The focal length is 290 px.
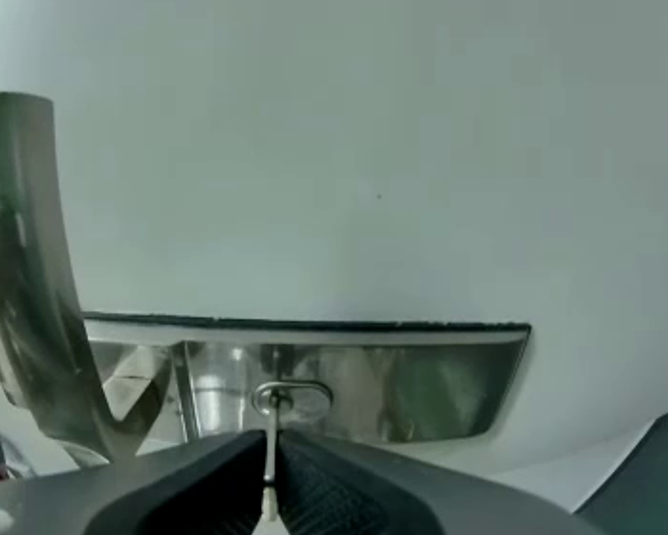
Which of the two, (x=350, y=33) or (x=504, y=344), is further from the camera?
(x=504, y=344)

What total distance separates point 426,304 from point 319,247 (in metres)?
0.07

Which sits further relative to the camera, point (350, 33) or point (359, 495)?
point (350, 33)

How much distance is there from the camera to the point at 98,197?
0.12 meters

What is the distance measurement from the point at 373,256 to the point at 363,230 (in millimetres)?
15

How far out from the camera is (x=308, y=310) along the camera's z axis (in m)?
0.15

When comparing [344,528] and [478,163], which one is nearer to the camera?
[344,528]

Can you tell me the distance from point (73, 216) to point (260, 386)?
0.484 ft

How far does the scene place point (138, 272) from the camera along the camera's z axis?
0.447 feet

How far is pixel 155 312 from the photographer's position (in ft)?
0.47

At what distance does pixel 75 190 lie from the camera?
11.6 centimetres

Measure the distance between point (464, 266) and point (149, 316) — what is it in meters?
0.18

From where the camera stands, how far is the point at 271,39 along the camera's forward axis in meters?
0.11

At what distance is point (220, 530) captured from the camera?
6.4 centimetres

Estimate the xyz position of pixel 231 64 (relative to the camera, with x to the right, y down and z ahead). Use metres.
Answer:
(-0.041, -0.091, 0.108)

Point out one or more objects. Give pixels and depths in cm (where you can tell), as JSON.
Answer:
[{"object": "thin key", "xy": [270, 449]}, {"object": "handle", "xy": [29, 249]}, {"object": "plate", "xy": [422, 385], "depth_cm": 16.9}]

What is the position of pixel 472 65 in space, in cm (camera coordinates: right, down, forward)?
(7.0, -9.6, 12.2)

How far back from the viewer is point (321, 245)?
147mm
